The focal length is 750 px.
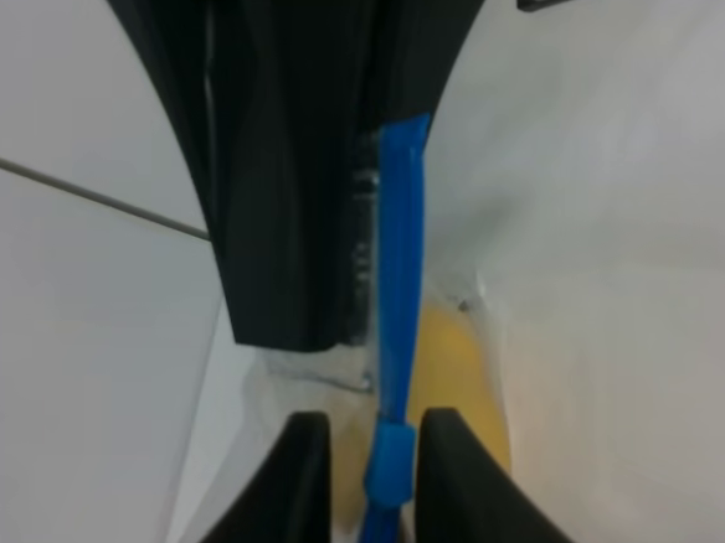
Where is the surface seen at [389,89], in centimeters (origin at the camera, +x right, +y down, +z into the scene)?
(0.4, -2.6, 11.0)

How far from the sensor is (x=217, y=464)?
1.392 ft

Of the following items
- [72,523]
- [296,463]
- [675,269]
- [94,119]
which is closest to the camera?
[296,463]

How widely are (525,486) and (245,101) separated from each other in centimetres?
20.7

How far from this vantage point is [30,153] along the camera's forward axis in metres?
0.467

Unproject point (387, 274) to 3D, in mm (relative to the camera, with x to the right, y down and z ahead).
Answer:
(4, 0, 112)

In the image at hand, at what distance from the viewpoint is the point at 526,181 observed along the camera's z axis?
31.5cm

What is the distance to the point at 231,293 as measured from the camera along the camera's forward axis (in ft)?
0.408

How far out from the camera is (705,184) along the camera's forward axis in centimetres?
25.6

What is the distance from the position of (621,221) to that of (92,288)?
1.059 ft

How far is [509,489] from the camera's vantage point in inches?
3.72

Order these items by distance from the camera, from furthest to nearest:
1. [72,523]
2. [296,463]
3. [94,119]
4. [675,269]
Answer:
1. [94,119]
2. [72,523]
3. [675,269]
4. [296,463]

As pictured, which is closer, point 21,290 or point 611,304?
point 611,304

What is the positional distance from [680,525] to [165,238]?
373 mm

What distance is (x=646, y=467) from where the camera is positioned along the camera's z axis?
0.244 meters

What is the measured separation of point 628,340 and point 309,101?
189mm

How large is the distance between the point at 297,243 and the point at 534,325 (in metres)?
0.197

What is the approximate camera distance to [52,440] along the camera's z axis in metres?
0.422

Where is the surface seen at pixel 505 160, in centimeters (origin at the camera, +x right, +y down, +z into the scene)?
(6.2, -4.8, 32.8)

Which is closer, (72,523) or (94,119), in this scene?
(72,523)

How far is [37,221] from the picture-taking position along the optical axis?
457 mm

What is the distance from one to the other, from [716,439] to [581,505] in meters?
0.051

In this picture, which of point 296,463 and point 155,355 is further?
point 155,355
